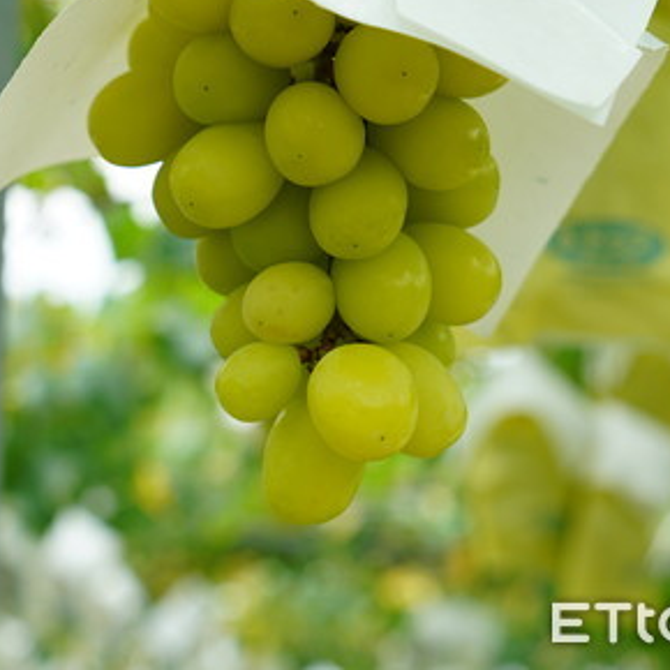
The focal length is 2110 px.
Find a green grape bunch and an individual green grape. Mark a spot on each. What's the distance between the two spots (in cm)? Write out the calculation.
Green grape bunch: pixel (315, 218), depth ~ 55.1 cm
Individual green grape: pixel (306, 470), depth ~ 54.1 cm
Difference in the image plane ~ 6.5 cm
Depth difference = 55.1 - 54.1 = 1.0 cm
Total distance = sqrt(difference in the image plane**2 + depth difference**2) = sqrt(6.5**2 + 1.0**2) = 6.6 cm
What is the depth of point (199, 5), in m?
0.557
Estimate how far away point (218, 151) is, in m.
0.551
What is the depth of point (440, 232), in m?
0.571
